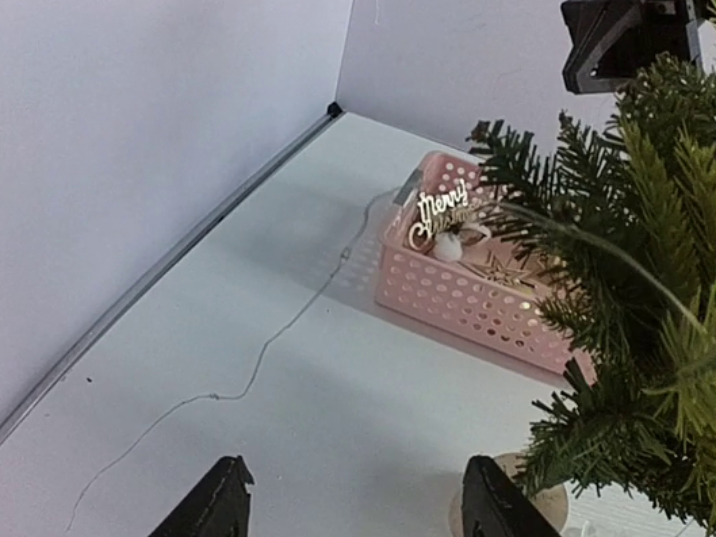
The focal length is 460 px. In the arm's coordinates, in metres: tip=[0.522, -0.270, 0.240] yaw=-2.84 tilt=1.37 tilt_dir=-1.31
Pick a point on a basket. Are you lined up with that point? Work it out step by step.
Basket: pixel (445, 296)
Where the gripper would land if lowered straight down: below the picture
Offset right in the picture ≈ 0.107 m
Offset up in the picture ≈ 0.255 m
Picture right, in the arm's axes = (cos(yaw), sin(yaw)) = (cos(-2.84), sin(-2.84)) = (-0.955, -0.297)
Picture up, in the arm's axes = (-sin(yaw), cos(yaw)) = (0.297, -0.955)
Move = offset right · picture right + offset up · picture up = 0.107 · (-0.955, -0.297) + 0.255 · (0.297, -0.955) = (-0.026, -0.275) m
Goal = tip + move = (0.522, -0.270) + (-0.026, -0.275) = (0.496, -0.545) m
Distance to move = √((-0.026)² + (-0.275)²) = 0.276 m
Lined up (within 0.02 m)? 0.276 ≥ 0.02, so no
